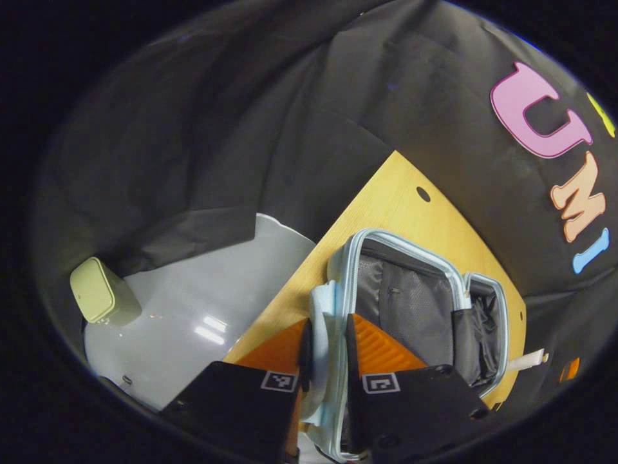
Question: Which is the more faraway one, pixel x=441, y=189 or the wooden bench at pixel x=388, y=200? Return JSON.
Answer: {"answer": "pixel x=441, y=189"}

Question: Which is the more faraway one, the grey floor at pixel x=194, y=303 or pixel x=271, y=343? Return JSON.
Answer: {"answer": "grey floor at pixel x=194, y=303"}

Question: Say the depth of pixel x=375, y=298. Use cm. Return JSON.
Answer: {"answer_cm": 19.4}

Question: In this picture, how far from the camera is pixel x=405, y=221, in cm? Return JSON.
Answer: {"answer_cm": 38.1}

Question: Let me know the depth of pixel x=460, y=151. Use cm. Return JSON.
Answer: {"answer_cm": 42.9}

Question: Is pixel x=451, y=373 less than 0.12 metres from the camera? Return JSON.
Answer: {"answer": true}

